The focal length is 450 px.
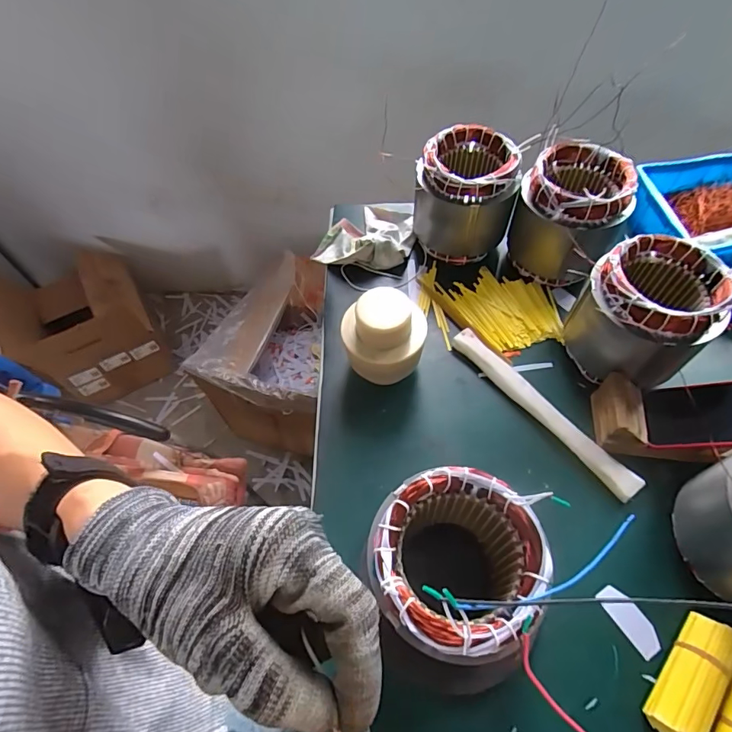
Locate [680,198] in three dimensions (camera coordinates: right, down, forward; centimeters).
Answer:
(53.0, -28.2, 75.6)

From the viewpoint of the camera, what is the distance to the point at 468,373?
649 millimetres

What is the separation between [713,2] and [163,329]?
178.9cm

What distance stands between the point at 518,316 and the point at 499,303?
0.115 feet

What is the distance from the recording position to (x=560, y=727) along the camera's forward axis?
16.96 inches

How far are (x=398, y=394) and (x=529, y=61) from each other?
4.155ft

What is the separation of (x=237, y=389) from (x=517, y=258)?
64.0cm

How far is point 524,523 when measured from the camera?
38.0 cm

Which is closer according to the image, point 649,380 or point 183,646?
point 183,646

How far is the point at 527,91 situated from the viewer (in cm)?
145.7

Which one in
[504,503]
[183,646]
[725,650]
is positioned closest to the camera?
[183,646]

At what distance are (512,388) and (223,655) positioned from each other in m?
0.531

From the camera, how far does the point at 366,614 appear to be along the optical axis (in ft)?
0.541

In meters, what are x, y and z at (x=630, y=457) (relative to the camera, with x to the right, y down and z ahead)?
(0.341, 0.118, 0.579)

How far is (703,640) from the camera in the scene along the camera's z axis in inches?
17.40

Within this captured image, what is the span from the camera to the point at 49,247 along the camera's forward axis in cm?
149.0

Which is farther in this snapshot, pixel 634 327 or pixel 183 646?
pixel 634 327

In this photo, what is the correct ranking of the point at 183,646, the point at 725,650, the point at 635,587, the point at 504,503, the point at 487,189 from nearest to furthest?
1. the point at 183,646
2. the point at 504,503
3. the point at 725,650
4. the point at 635,587
5. the point at 487,189

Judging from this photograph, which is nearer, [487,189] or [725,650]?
[725,650]

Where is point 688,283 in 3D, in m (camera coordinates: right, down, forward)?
(0.408, -0.105, 0.566)

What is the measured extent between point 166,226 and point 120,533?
1504 millimetres

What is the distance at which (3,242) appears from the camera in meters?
1.444

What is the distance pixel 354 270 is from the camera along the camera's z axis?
763 mm
